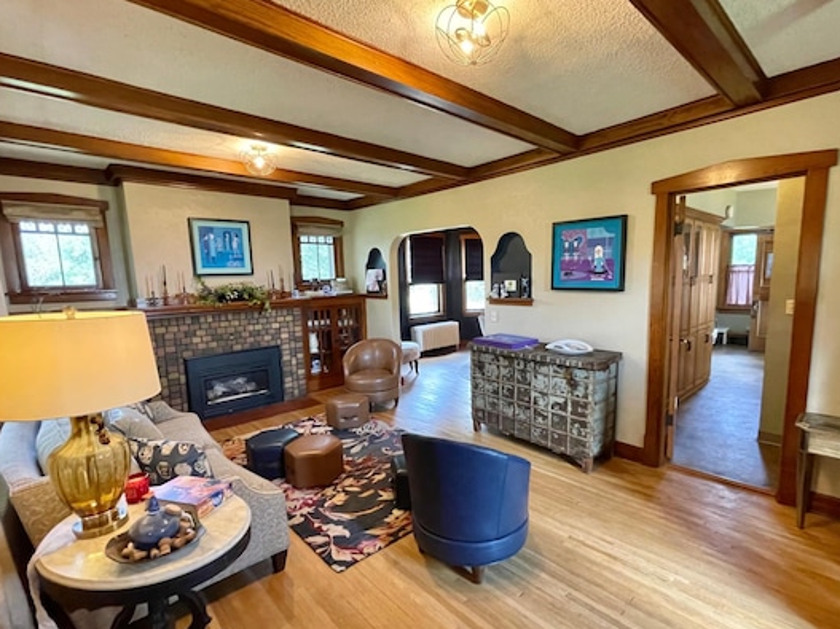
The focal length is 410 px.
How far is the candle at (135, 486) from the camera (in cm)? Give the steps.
Edges: (137, 473), (137, 503)
Real size ≈ 13.1 cm
Size in pixels = 503 - 473 = 30 px
Distance = focal length · real size / size in pixels = 410 · 13.1 / 30 = 179.0 cm
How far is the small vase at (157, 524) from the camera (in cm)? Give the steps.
Edges: (167, 505), (136, 548)
Real size ≈ 18.1 cm
Size in pixels = √((167 - 136)² + (548 - 505)²) = 53 px
Distance = focal length · real size / size in pixels = 410 · 18.1 / 53 = 140.0 cm
